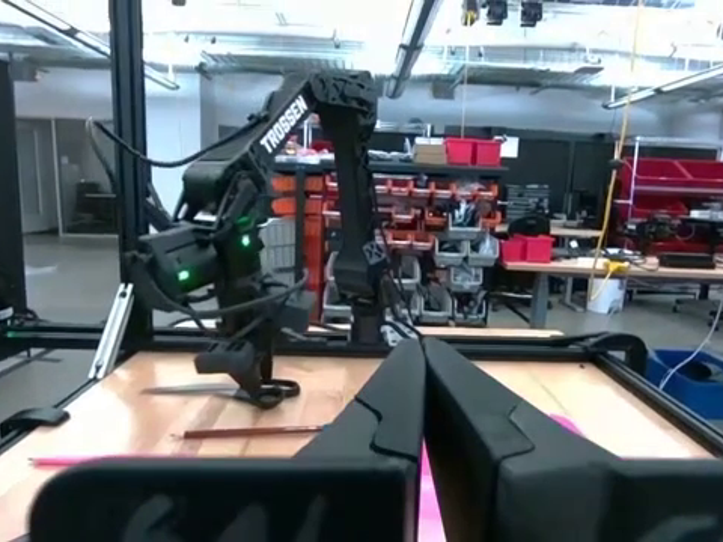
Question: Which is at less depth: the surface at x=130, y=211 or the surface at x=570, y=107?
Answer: the surface at x=130, y=211

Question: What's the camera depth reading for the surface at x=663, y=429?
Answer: 0.5 metres

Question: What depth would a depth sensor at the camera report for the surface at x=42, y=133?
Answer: 4.7 metres

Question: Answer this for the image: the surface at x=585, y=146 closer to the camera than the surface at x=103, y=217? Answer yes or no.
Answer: yes

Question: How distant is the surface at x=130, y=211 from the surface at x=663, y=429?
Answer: 0.7 metres

